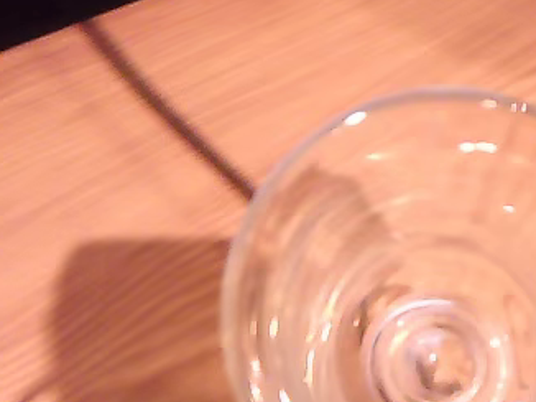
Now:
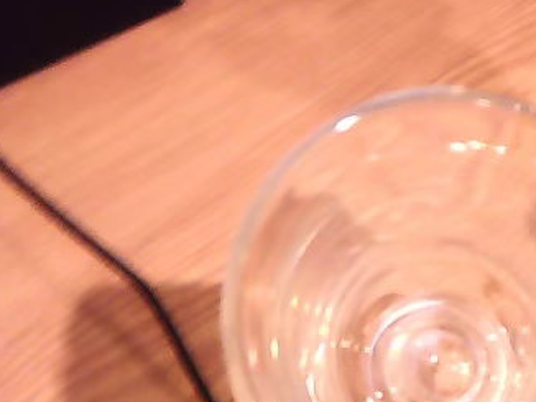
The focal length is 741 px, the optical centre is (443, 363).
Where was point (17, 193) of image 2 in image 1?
[145, 109]
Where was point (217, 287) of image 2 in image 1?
hidden
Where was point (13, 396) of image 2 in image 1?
[136, 308]
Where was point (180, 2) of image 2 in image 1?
out of view
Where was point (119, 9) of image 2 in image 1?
out of view
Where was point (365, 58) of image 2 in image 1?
[489, 5]
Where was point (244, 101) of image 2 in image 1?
[368, 37]
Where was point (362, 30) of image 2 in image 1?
out of view
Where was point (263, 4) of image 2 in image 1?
out of view
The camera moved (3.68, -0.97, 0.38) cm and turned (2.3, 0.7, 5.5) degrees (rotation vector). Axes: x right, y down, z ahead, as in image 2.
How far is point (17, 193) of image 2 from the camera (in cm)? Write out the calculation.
Match in image 1: (145, 109)
Lens distortion: small
Without the rotation = (145, 109) rotated by (-2.3, -0.7, -5.5) degrees = (117, 170)
Disparity in x = 117 - 17 = 100 px
Pixels from centre = 117 - 443 = -326 px
Depth = (focal length * move right - pixels from centre * move ahead) / disparity = (741 * 3.68 - (-326) * 0.38) / 100 = (2726.88 - (-123.88)) / 100 = 2850.76 / 100 = 28.5 cm
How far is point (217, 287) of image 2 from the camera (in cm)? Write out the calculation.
Match in image 1: hidden, so can't triangulate
Depth ~ 28.9 cm
